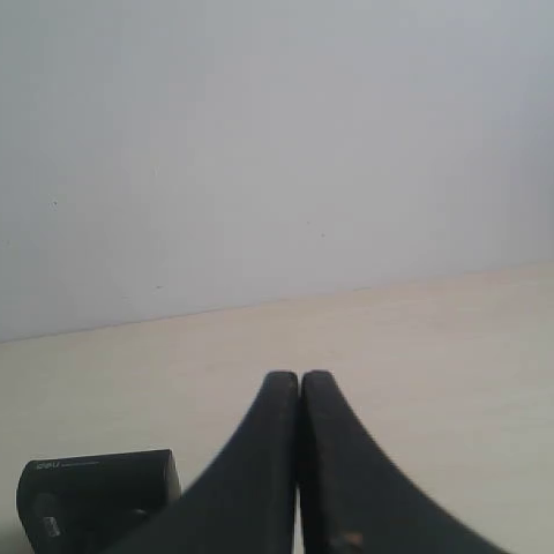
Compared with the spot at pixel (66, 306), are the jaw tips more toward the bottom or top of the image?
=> bottom
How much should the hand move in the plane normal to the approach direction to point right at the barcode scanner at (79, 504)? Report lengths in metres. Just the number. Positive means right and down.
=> [-0.132, 0.193]
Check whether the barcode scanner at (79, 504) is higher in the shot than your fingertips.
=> no
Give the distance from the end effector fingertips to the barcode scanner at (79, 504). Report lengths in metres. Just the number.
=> 0.293
